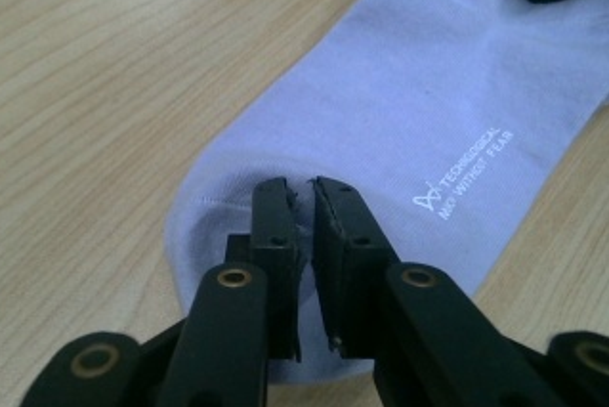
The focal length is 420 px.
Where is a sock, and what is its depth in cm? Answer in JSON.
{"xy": [434, 107], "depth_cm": 12.2}
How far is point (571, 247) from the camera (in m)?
0.12
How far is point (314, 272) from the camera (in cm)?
9.4
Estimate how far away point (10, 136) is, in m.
0.13
